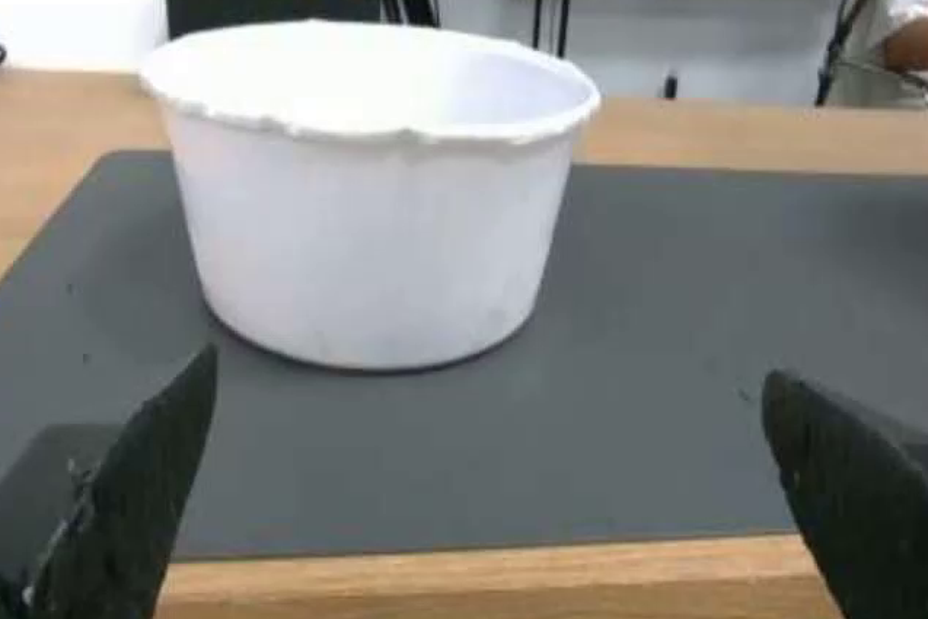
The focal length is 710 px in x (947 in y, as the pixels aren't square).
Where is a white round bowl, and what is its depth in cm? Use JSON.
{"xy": [372, 172], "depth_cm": 30.4}
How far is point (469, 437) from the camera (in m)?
0.32
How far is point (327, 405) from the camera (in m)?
0.33
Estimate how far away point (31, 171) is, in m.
0.55
